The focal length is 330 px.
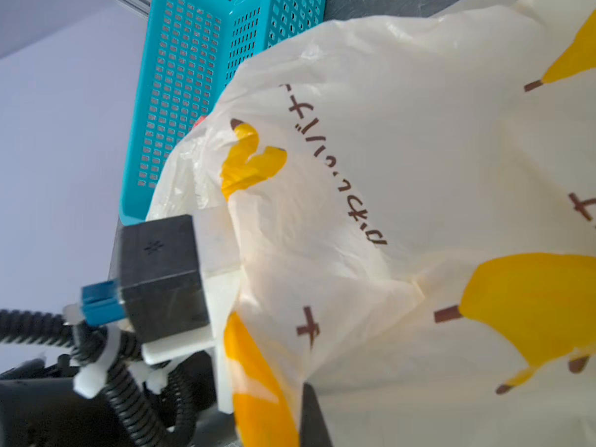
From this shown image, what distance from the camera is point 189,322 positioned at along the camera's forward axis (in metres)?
0.114

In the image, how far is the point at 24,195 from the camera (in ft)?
2.072

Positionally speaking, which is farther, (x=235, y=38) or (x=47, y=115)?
(x=47, y=115)

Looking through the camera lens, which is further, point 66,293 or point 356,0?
point 66,293

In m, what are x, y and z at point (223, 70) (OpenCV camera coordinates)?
(-0.111, -0.214, 0.485)

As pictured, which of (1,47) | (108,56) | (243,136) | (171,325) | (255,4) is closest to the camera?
(171,325)

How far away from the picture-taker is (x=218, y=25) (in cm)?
48.6

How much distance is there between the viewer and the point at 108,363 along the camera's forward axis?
12.0cm

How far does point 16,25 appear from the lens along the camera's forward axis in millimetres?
593

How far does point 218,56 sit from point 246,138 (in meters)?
0.417

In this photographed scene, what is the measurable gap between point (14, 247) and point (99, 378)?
2.303ft

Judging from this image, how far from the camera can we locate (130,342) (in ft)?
0.407

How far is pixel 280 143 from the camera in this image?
0.138m

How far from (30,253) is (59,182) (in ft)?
0.470

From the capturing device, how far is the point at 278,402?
0.078 metres

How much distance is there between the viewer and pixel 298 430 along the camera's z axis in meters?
0.075

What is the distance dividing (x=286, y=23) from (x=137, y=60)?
599 millimetres

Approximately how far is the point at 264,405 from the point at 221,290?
38 mm

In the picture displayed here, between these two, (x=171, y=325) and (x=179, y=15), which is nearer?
(x=171, y=325)

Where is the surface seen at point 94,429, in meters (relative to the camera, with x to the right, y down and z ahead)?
(-0.086, 0.081, 0.139)

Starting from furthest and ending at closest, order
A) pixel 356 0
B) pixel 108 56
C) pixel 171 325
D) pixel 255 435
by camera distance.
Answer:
pixel 108 56 > pixel 356 0 > pixel 171 325 > pixel 255 435

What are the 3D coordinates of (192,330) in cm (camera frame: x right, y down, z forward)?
(-3.7, 3.5, 11.6)
